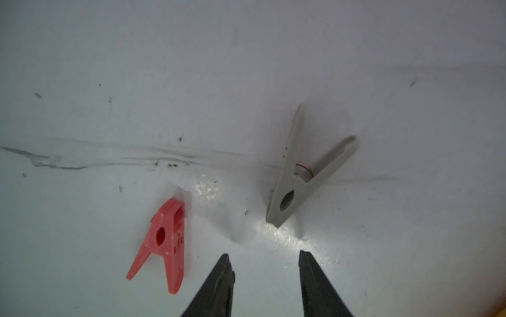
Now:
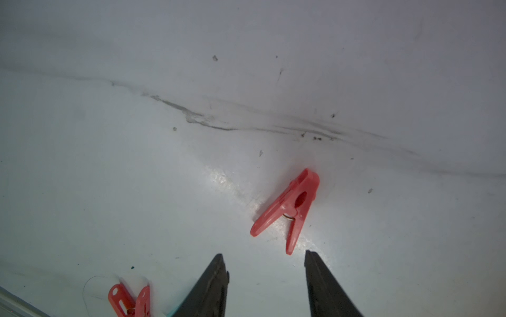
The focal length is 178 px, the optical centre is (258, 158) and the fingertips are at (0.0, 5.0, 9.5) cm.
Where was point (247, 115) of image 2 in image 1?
[93, 150]
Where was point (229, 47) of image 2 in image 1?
[47, 81]
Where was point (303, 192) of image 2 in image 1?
[160, 228]
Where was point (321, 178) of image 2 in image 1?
[189, 206]
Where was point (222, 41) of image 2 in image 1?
[38, 76]
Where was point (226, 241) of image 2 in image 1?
[102, 291]
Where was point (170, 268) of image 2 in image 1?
out of view
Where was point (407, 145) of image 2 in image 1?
[266, 159]
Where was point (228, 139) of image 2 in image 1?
[81, 179]
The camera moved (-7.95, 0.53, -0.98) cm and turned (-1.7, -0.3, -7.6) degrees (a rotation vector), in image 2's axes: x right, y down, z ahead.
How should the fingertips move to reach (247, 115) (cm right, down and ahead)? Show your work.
Same point in image 1: (93, 150)
Lens distortion: small
Corrected for the turn = (93, 150) rotated by (1.7, 0.3, 7.6) degrees = (97, 123)
Shift in x = 97 - 247 = -150 px
Pixels from centre = 97 - 258 = -161 px
Depth = (focal length * move right - pixels from centre * move ahead) / shift = (178 * (-7.95) - (-161) * (-0.98)) / (-150) = (-1415.1 - 157.78) / (-150) = -1572.88 / (-150) = 10.5 cm
Right of the camera = (x - centre x) * depth / focal length = (247 - 258) * 10.5 / 178 = -0.6 cm
Down from the camera = (y - centre y) * depth / focal length = (115 - 158) * 10.5 / 178 = -2.5 cm
Offset = (right, down, depth) - fingertips = (-0.6, -2.5, 10.5) - (0.0, 5.0, 9.5) = (-0.6, -7.5, 1.0) cm
Between the fingers? no
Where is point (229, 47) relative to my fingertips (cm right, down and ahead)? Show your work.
Same point in image 1: (47, 81)
Lens distortion: small
Corrected for the turn = (47, 81) rotated by (1.7, 0.3, 7.6) degrees = (58, 48)
Shift in x = 58 - 229 = -171 px
Pixels from centre = 58 - 258 = -200 px
Depth = (focal length * move right - pixels from centre * move ahead) / shift = (178 * (-7.95) - (-200) * (-0.98)) / (-171) = (-1415.1 - 196) / (-171) = -1611.1 / (-171) = 9.4 cm
Right of the camera ~ -1.6 cm
Down from the camera ~ -5.6 cm
Offset = (right, down, depth) - fingertips = (-1.6, -5.6, 9.4) - (0.0, 5.0, 9.5) = (-1.6, -10.6, -0.1) cm
Between the fingers? no
